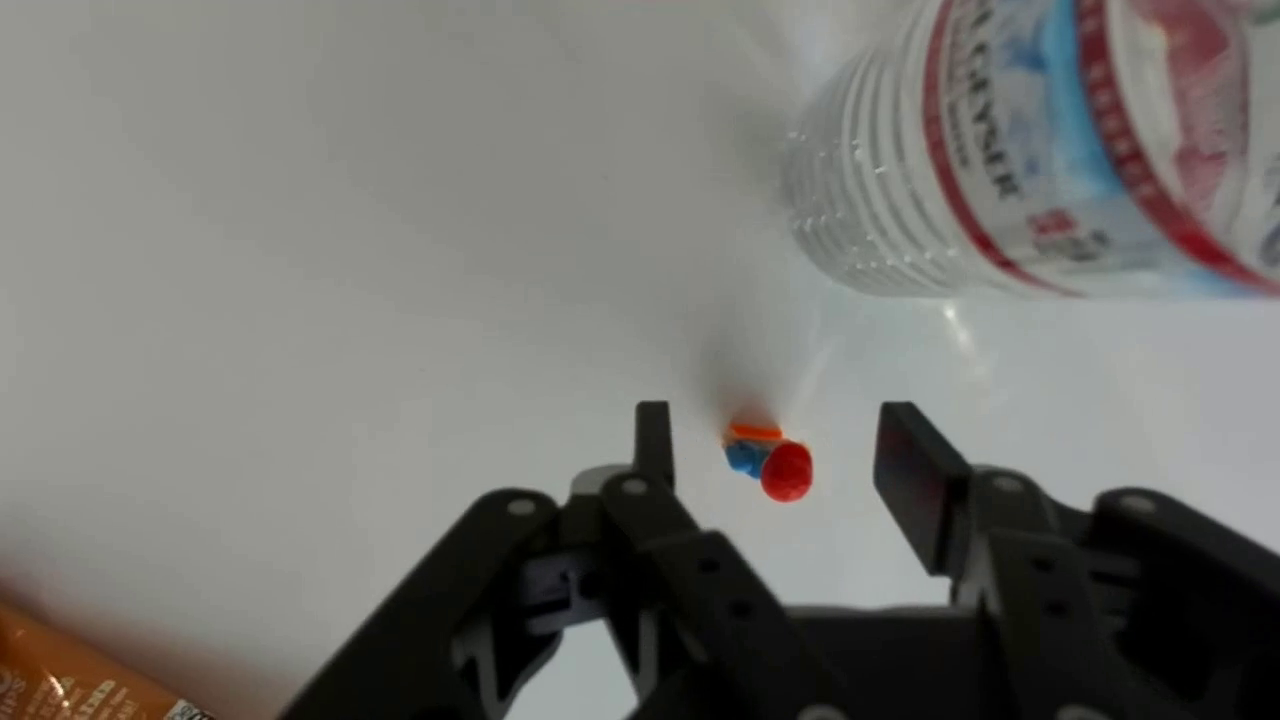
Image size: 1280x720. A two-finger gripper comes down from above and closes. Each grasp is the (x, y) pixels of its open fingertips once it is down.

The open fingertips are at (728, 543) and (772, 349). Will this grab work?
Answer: Yes

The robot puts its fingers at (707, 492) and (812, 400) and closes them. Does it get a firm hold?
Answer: Yes

